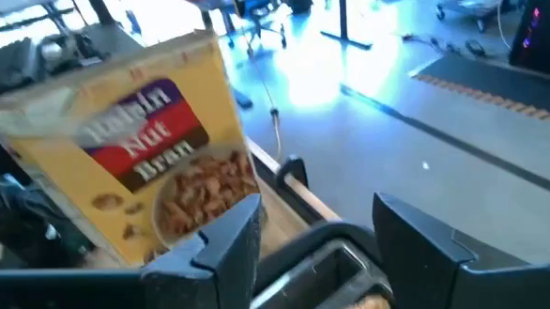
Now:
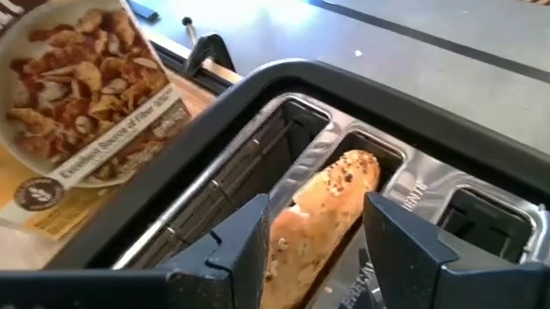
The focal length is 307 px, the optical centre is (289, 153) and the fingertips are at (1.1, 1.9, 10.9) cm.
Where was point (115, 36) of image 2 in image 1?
[236, 165]
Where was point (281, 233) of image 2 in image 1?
out of view
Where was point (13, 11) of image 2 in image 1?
[189, 151]
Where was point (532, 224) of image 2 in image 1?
out of view
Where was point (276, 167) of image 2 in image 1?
[324, 288]
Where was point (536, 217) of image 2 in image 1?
out of view
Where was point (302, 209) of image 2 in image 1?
out of view
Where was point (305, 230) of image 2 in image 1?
out of view
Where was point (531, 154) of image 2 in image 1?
out of view
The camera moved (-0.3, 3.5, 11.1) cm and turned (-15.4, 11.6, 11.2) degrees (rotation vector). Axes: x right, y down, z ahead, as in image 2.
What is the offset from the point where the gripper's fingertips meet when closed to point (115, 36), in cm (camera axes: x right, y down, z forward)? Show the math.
In image 1: (236, 165)
Lens distortion: small
Without the rotation = (236, 165) rotated by (15.4, -11.6, -11.2) degrees = (162, 97)
Disparity in y = 97 - 36 = 61 px
Pixels from centre = 97 - 153 = -56 px
Depth = (focal length × move down - pixels from centre × move ahead) / disparity = (307 × 3.5 - (-56) × 11.1) / 61 = (1074.5 - (-621.6)) / 61 = 1696.1 / 61 = 27.8 cm
Right of the camera ≈ -16.0 cm
Down from the camera ≈ -10.8 cm
Offset = (right, down, depth) - fingertips = (-16.0, -10.8, 27.8) - (1.1, 1.9, 10.9) = (-17.1, -12.7, 16.9) cm
Would closing now pinch that exact spot? no
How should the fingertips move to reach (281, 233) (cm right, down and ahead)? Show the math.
In image 1: out of view, so can't triangulate
Estimated depth ≈ 11.6 cm
Right of the camera = (x - centre x) × depth / focal length = (281 - 289) × 11.6 / 307 = -0.3 cm
Down from the camera = (y - centre y) × depth / focal length = (233 - 153) × 11.6 / 307 = 3.0 cm
Offset = (right, down, depth) - fingertips = (-0.3, 3.0, 11.6) - (1.1, 1.9, 10.9) = (-1.4, 1.1, 0.7) cm
Would closing now pinch that exact spot? maybe
